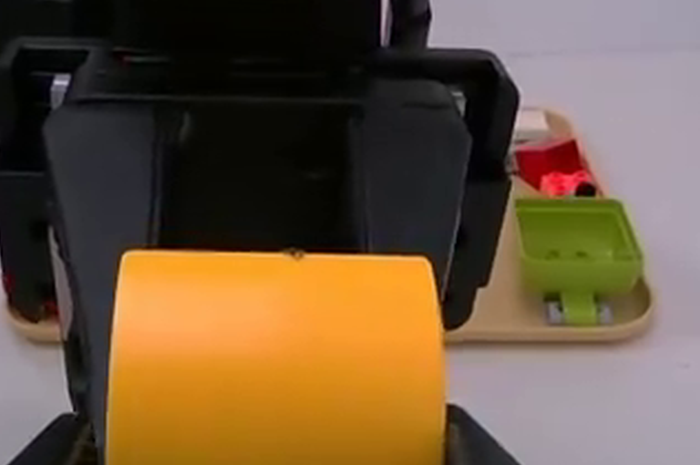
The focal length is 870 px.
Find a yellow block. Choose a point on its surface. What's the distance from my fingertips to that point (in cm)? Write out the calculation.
Where the fingertips would meet: at (259, 457), depth ≈ 9.5 cm
Yellow block: at (278, 384), depth ≈ 8.2 cm
Ahead = object depth - fingertip depth = 8.2 - 9.5 = -1.3 cm
Right of the fingertips ≈ 0.2 cm
Down from the fingertips ≈ -1.2 cm
Straight-line distance = √(ahead² + right² + down²) = √((-1.3)² + 0.2² + (-1.2)²) = 1.8 cm
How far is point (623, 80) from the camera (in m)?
0.76
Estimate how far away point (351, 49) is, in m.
0.17
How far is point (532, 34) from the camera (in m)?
0.81
